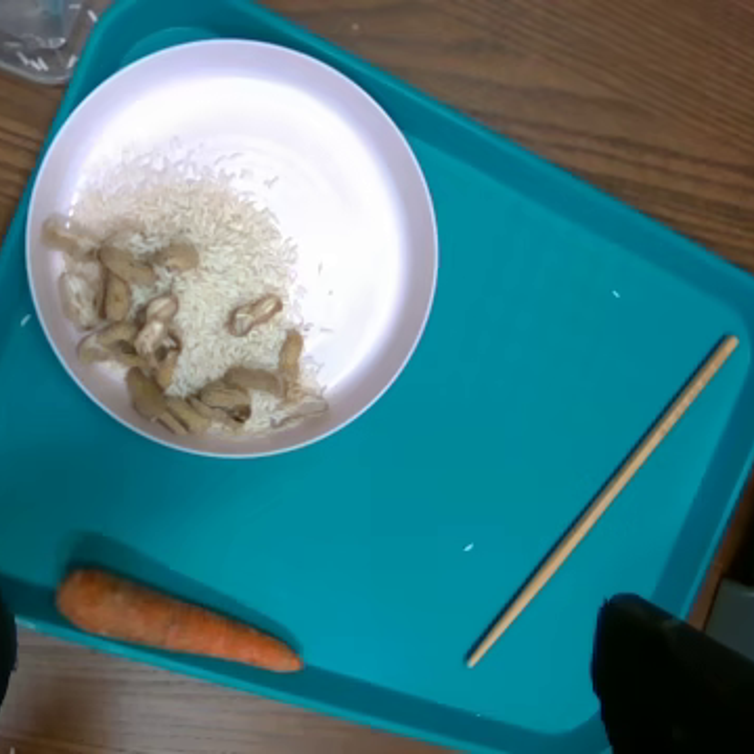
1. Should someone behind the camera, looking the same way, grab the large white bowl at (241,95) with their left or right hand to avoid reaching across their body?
left
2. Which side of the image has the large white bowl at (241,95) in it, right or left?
left
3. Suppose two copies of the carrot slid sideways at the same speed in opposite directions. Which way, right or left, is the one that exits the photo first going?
left
